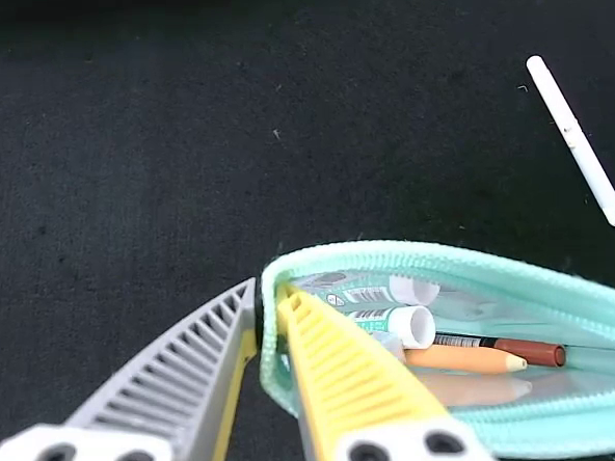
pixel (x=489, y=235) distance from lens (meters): 0.295
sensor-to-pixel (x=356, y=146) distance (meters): 0.299
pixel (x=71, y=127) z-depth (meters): 0.296
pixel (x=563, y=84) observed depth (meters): 0.310
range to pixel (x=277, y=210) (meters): 0.293
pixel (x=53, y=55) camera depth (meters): 0.302
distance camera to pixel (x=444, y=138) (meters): 0.302
